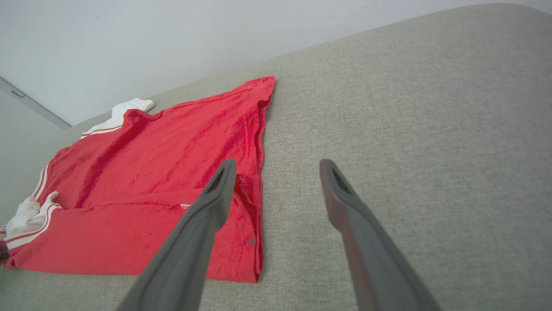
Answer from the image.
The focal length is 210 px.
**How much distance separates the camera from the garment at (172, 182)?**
~236 millimetres

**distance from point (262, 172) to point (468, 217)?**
~161 millimetres

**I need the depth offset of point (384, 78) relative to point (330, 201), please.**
~151 millimetres

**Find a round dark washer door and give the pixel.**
round dark washer door not visible

